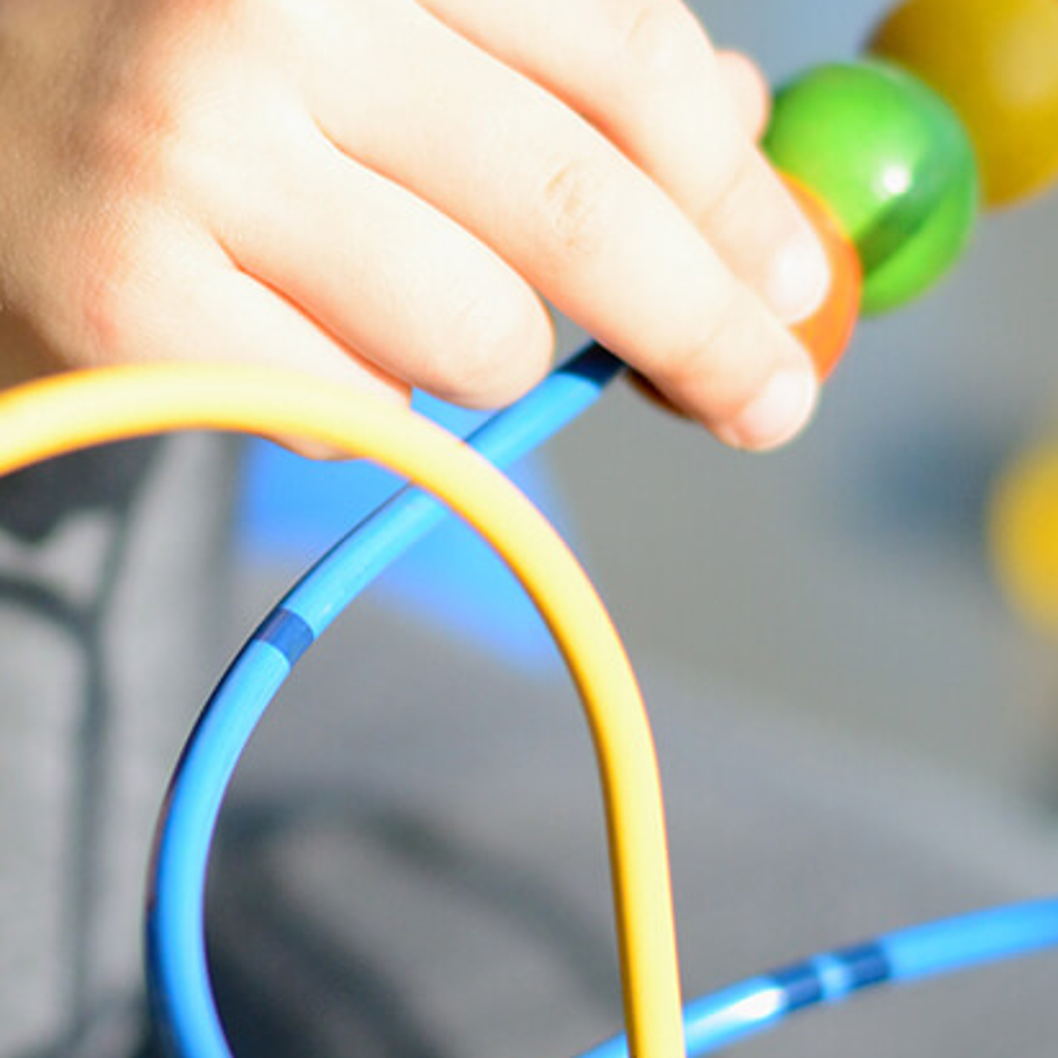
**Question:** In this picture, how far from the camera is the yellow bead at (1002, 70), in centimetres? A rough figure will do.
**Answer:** 23

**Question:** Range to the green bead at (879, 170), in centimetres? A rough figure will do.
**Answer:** 22

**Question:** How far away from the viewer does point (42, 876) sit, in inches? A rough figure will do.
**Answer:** 11

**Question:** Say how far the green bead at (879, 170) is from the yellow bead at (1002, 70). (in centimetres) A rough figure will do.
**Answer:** 2

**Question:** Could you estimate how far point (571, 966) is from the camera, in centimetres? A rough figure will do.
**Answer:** 34

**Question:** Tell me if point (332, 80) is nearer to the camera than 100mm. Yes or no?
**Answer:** no

